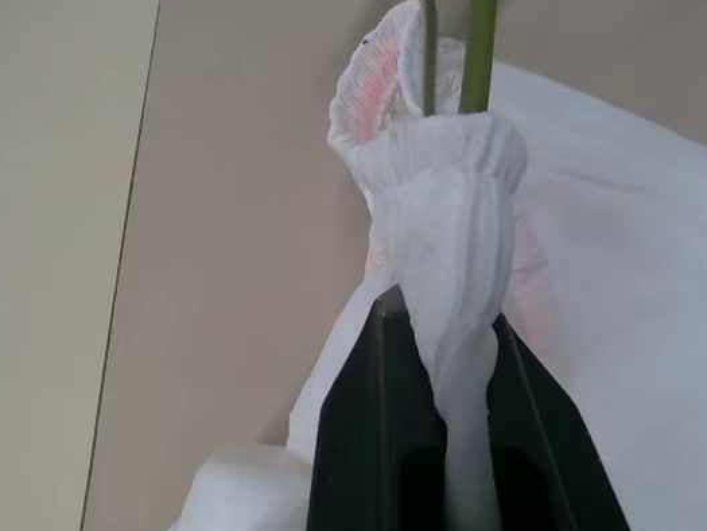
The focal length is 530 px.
Now determine: the spot at (350, 357) or the spot at (613, 100), which is farther from the camera?
a: the spot at (613, 100)
b: the spot at (350, 357)

a

How far is the spot at (120, 477) from where the picture was taken?
a: 190.7 centimetres
b: 48.1 centimetres
c: 95.8 centimetres
d: 24.2 centimetres

d

Looking at this photo, what's the depth of the spot at (418, 426)?
a: 6.1 centimetres
b: 12.7 centimetres
c: 55.5 centimetres
d: 26.5 centimetres

a

Does the spot at (610, 367) fall at a range of less than 40 centimetres from the camera?
a: Yes
b: No

a

